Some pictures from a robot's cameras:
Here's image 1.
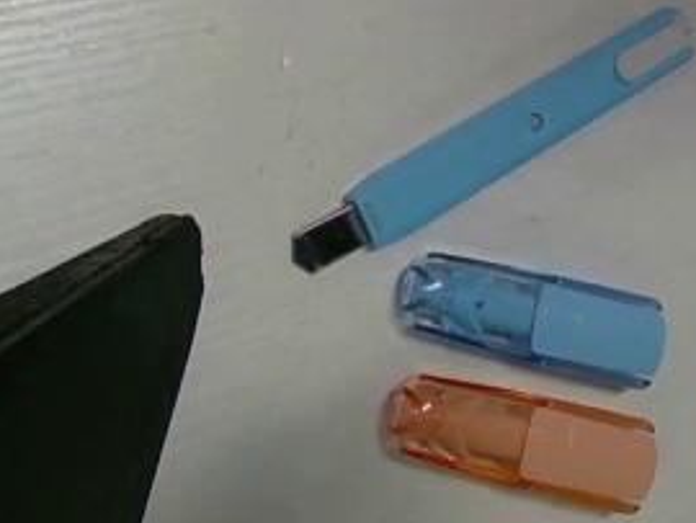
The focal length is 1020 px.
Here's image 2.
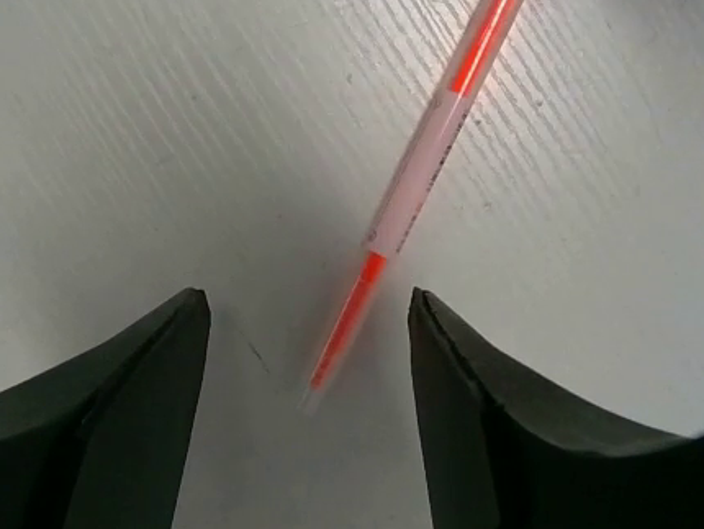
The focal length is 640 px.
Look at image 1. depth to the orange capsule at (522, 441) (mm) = 267
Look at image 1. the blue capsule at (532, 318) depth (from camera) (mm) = 267
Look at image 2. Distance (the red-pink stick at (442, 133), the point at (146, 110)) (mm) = 82
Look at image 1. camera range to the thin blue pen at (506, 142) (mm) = 268
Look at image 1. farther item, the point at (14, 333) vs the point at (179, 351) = point at (179, 351)
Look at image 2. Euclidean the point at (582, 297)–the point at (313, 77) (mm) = 99
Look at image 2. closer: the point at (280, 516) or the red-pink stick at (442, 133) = red-pink stick at (442, 133)
